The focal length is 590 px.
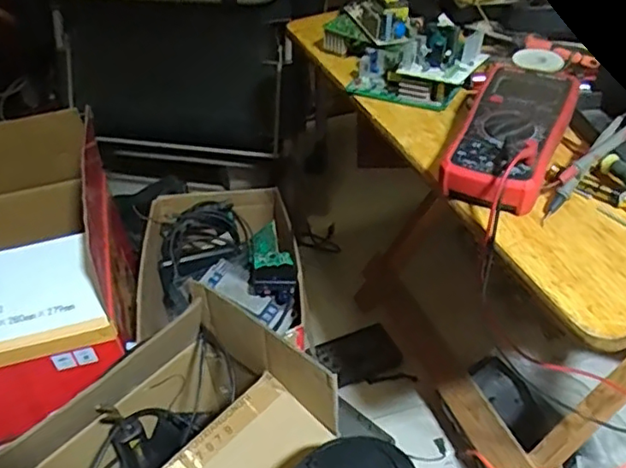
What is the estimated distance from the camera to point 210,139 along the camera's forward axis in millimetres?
1168

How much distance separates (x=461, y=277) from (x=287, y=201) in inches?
15.94

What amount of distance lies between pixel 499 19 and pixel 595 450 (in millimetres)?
610

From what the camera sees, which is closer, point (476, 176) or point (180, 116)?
point (476, 176)

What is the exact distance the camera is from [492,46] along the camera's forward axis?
747 millimetres

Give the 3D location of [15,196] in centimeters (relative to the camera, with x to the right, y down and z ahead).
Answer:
(-52.2, -6.5, 103.9)

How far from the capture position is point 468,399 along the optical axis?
882 millimetres

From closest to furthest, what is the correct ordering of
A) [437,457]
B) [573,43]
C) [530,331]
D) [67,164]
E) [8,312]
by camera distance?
[573,43]
[8,312]
[437,457]
[67,164]
[530,331]

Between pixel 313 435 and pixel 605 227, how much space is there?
366 millimetres

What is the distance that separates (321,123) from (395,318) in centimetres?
42.6

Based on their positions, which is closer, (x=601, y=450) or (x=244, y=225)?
(x=601, y=450)

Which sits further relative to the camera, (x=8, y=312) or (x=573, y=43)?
(x=8, y=312)

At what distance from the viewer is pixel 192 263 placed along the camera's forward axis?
1086 millimetres

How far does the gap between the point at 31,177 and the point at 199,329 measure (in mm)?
495

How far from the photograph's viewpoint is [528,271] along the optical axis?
0.470 m

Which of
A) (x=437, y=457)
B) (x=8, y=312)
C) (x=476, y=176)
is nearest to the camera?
(x=476, y=176)

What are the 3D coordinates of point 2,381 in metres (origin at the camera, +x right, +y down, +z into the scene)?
(-0.426, 0.202, 0.811)

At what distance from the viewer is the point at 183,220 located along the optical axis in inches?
43.59

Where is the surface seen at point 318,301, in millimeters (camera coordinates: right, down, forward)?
(11, 132, 1159)

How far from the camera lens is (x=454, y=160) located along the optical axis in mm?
523

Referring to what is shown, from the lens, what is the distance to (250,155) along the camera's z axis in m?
1.152

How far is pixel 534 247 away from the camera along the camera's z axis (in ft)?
1.607

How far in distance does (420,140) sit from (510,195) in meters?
0.144
